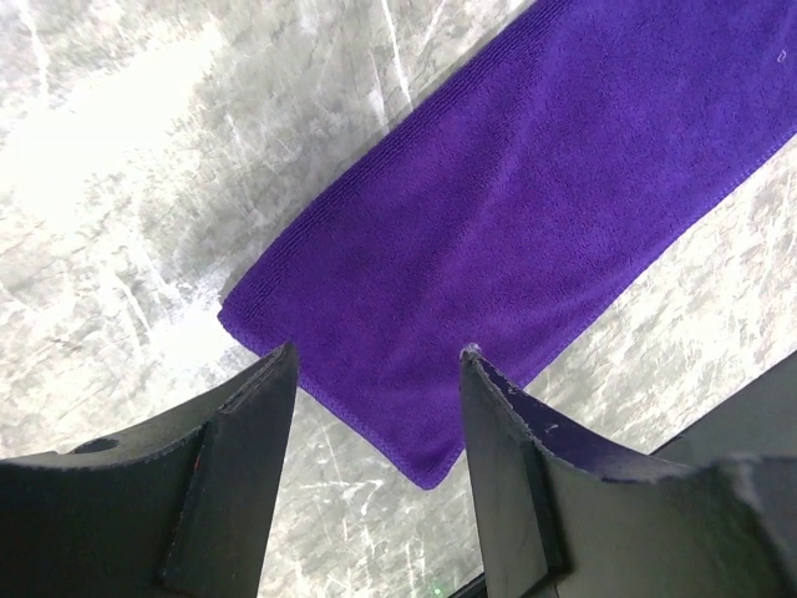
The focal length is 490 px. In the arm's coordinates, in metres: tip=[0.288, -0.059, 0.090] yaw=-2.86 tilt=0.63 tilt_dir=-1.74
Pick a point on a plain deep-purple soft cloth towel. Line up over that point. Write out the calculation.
Plain deep-purple soft cloth towel: at (499, 218)
Spot straight below the gripper: (334, 290)
Error right in the image ≈ 0.079 m
Error up in the image ≈ 0.029 m
Image right, in the arm's axes = (cos(yaw), sin(yaw)) = (cos(-2.86), sin(-2.86)) = (-0.961, -0.278)
Image up, in the arm's axes = (-sin(yaw), cos(yaw)) = (0.278, -0.961)
Move = error right * image right + error up * image up = 0.079 * (-0.961, -0.278) + 0.029 * (0.278, -0.961) = (-0.068, -0.050) m
Target = tip + move = (0.288, -0.059) + (-0.068, -0.050) = (0.220, -0.109) m
Distance to move = sqrt((-0.068)^2 + (-0.050)^2) = 0.084 m
Lined up to begin with (within 0.02 m)? 0.084 >= 0.02, so no
